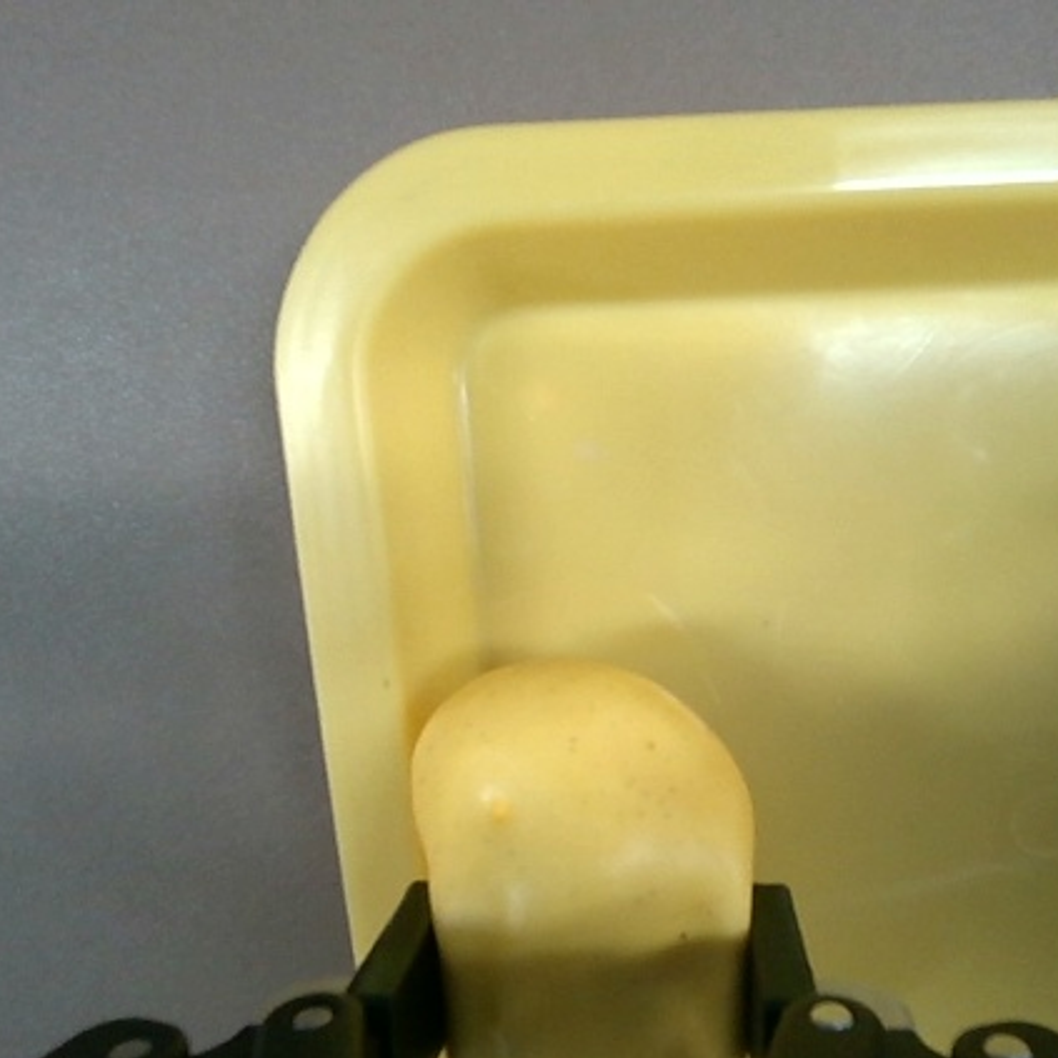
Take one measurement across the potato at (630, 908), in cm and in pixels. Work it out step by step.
Physical span ≈ 4.6 cm
Edge pixels: (437, 935), (752, 891)
Span in pixels = sqrt((752 - 437)^2 + (935 - 891)^2) = 318 px
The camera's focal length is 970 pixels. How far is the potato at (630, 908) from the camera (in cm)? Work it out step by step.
Depth = focal length * physical span / span in pixels = 970 * 4.6 / 318 = 14.0 cm
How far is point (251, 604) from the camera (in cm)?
18.6
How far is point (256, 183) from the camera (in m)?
0.172
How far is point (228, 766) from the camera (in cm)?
19.1
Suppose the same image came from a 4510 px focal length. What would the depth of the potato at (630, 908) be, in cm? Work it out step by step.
Depth = focal length * physical span / span in pixels = 4510 * 4.6 / 318 = 65.2 cm
